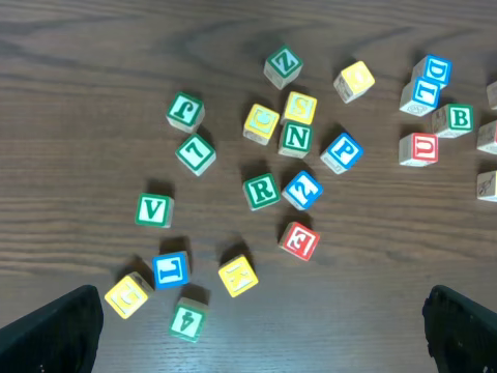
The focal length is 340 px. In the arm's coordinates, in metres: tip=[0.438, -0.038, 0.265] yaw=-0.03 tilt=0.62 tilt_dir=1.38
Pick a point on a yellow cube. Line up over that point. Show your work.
Yellow cube: at (235, 273)
Going straight down, the gripper lands at: (231, 259)
Offset right in the image ≈ 0.004 m
Offset up in the image ≈ -0.014 m
Image right, in the arm's axes = (cos(yaw), sin(yaw)) = (cos(-0.03), sin(-0.03)) = (1.000, -0.030)
Image up, in the arm's axes = (-sin(yaw), cos(yaw)) = (0.030, 1.000)
Move = offset right × image right + offset up × image up = 0.004 × (1.000, -0.030) + (-0.014) × (0.030, 1.000) = (0.004, -0.014) m
Target = tip + move = (0.438, -0.038) + (0.004, -0.014) = (0.442, -0.052) m
Distance to move = √(0.004² + (-0.014)²) = 0.015 m
Lined up before the move (within 0.02 m)? 0.015 < 0.02, so yes
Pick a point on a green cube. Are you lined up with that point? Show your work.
Green cube: at (261, 193)
Going straight down, the gripper lands at: (231, 259)
Offset right in the image ≈ 0.029 m
Offset up in the image ≈ 0.066 m
Image right, in the arm's axes = (cos(yaw), sin(yaw)) = (cos(-0.03), sin(-0.03)) = (1.000, -0.030)
Image up, in the arm's axes = (-sin(yaw), cos(yaw)) = (0.030, 1.000)
Move = offset right × image right + offset up × image up = 0.029 × (1.000, -0.030) + 0.066 × (0.030, 1.000) = (0.031, 0.065) m
Target = tip + move = (0.438, -0.038) + (0.031, 0.065) = (0.469, 0.027) m
Distance to move = √(0.031² + 0.065²) = 0.072 m
Lined up (within 0.02 m)? 0.072 ≥ 0.02, so no
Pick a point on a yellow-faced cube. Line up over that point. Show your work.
Yellow-faced cube: at (125, 296)
Going straight down, the gripper lands at: (231, 259)
Offset right in the image ≈ -0.099 m
Offset up in the image ≈ -0.036 m
Image right, in the arm's axes = (cos(yaw), sin(yaw)) = (cos(-0.03), sin(-0.03)) = (1.000, -0.030)
Image up, in the arm's axes = (-sin(yaw), cos(yaw)) = (0.030, 1.000)
Move = offset right × image right + offset up × image up = -0.099 × (1.000, -0.030) + (-0.036) × (0.030, 1.000) = (-0.100, -0.033) m
Target = tip + move = (0.438, -0.038) + (-0.100, -0.033) = (0.338, -0.071) m
Distance to move = √((-0.100)² + (-0.033)²) = 0.105 m
Lined up before the move (within 0.02 m)? 0.105 ≥ 0.02, so no
